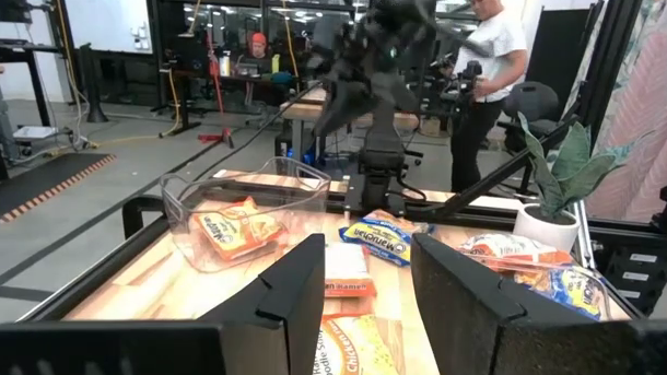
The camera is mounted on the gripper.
- Is the separation between the spot at [397, 143] and the camera under 1 metre?
(a) Yes (b) No
- a
- What distance is the spot at [148, 45] from the camera at?
(a) 1.36 metres (b) 4.65 metres (c) 2.05 metres (d) 3.09 metres
- b
- Of the spot at [31, 161] and the spot at [131, 125], is the latter farther from the camera?
(a) No (b) Yes
- b
- Which is closer: the spot at [143, 114], the spot at [445, 155]?
(a) the spot at [445, 155] (b) the spot at [143, 114]
- a
- What's the range from the camera to the spot at [145, 156]?
(a) 0.76 metres (b) 1.64 metres (c) 3.54 metres
- c
- Any idea how far the spot at [397, 143] is from the spot at [148, 45]?
(a) 13.31 metres (b) 8.19 metres (c) 21.64 metres (d) 5.04 metres
- d
